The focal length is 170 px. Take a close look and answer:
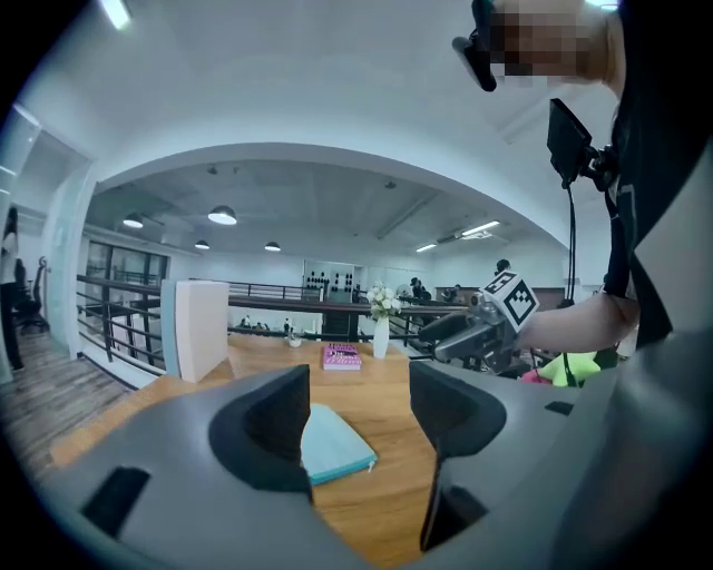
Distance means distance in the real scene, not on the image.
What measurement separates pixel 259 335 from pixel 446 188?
2006 mm

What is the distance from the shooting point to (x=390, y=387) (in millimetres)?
542

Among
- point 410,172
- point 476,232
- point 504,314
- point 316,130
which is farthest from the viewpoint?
point 476,232

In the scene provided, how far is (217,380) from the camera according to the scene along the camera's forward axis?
42.0cm

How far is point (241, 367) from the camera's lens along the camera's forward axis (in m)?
0.537

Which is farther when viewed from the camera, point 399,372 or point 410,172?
point 410,172

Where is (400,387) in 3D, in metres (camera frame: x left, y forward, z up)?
(-0.158, 0.543, -0.380)

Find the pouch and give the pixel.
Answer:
[333, 442]

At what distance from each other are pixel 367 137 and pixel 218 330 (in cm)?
159.0

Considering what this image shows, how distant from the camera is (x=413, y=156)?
1180mm

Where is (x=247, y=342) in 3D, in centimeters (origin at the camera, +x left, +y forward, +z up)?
(58.3, 78.5, -31.8)

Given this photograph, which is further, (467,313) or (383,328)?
(383,328)

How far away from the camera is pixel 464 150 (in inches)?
52.30

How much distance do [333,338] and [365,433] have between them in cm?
82.3

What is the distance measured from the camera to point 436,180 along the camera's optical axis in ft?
4.289

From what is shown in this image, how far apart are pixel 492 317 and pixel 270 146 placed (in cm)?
159.9

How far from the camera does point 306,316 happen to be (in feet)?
19.400

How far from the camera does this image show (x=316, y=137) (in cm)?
102.1
